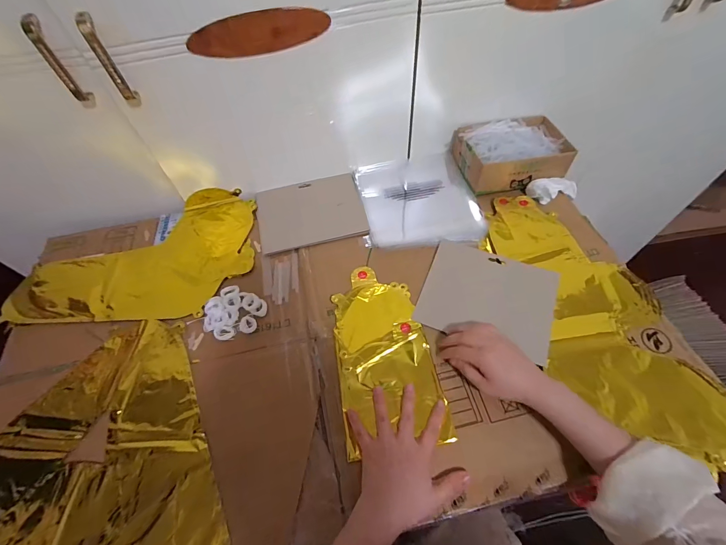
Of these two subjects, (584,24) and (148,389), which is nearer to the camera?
(148,389)

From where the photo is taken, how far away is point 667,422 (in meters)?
0.43

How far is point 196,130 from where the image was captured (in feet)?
1.88

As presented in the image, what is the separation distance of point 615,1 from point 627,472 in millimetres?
1318

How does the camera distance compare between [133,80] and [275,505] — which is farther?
[133,80]

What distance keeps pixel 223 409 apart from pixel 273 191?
0.42m

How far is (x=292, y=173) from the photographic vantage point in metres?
0.68

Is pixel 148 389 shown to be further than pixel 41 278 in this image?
No

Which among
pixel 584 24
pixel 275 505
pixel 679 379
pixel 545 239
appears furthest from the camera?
pixel 584 24

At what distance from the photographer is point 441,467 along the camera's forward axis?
0.41 m

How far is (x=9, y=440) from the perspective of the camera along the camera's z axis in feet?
1.49

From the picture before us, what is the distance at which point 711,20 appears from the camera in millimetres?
877

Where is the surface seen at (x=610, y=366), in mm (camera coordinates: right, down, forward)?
(343, 131, 467)

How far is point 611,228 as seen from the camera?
131.3 cm

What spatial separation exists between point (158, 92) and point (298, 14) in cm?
24.3

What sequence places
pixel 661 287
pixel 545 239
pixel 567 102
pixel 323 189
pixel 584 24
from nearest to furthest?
pixel 545 239 < pixel 323 189 < pixel 661 287 < pixel 584 24 < pixel 567 102

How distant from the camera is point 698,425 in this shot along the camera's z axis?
425mm

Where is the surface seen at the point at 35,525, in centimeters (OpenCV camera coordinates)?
(-38.9, 30.0, 39.9)

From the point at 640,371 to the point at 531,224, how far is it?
274 mm

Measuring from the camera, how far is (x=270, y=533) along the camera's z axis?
1.266ft

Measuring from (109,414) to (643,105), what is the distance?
159.0 centimetres

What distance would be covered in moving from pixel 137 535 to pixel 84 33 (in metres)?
0.60

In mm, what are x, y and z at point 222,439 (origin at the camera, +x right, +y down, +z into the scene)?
(-184, 219, 441)
